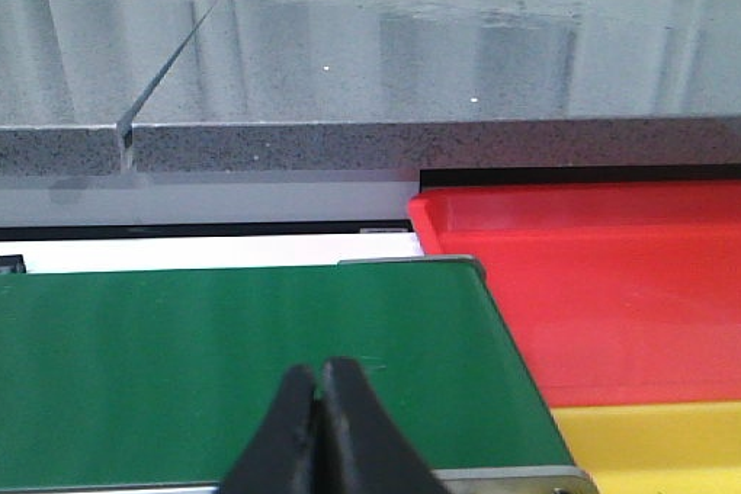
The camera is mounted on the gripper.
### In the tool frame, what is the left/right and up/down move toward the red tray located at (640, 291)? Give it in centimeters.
You'd move 21.3 centimeters to the right and 14.2 centimeters down.

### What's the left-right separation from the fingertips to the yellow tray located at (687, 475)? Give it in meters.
0.170 meters to the right.

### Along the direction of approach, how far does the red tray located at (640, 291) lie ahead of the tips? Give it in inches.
Close to 13.4 inches.

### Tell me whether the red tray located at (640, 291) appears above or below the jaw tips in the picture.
In the picture, the red tray located at (640, 291) is above the jaw tips.

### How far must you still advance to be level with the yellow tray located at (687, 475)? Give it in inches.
7.0 inches ahead.

